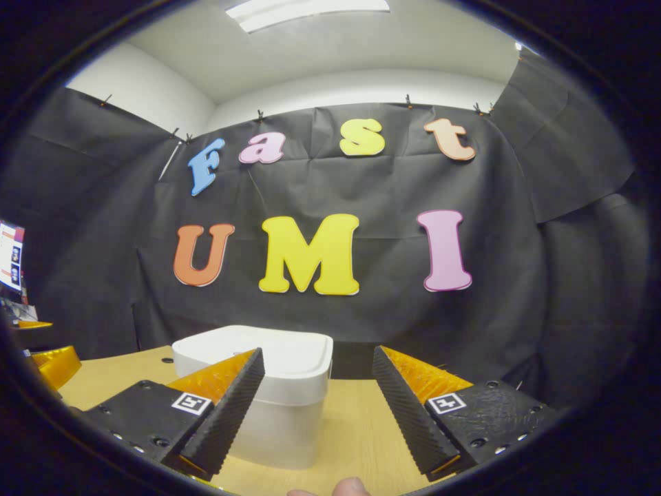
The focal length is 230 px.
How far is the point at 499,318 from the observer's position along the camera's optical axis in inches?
21.69

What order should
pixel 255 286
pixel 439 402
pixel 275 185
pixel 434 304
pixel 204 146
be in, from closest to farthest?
pixel 439 402, pixel 434 304, pixel 255 286, pixel 275 185, pixel 204 146

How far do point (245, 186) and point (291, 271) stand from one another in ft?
1.601

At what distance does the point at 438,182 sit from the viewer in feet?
2.321

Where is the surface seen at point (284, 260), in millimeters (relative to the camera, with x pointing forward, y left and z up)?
(765, 164, -51)

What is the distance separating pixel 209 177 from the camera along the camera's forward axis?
0.946 m

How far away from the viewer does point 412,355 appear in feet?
2.003

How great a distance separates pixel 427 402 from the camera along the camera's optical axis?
2.55 inches

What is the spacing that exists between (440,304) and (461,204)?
390mm

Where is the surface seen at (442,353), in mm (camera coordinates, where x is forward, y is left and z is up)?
(589, -382, -396)

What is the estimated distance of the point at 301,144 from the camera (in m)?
0.906

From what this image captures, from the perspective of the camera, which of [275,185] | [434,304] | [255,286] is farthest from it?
[275,185]

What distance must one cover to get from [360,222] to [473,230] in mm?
399

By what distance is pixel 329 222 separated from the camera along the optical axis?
764mm

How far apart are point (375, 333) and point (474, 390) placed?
2.056 feet

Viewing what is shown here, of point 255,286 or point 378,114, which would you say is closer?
point 255,286

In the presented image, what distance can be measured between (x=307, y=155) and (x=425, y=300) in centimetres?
79.7

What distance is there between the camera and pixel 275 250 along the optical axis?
77.7 cm

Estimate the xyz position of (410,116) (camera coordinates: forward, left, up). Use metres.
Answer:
(0.807, -0.379, 0.700)

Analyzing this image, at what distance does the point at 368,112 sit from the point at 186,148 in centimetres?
113.2

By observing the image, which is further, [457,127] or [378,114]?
[378,114]

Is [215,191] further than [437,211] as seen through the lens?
Yes

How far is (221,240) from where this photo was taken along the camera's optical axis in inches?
32.64
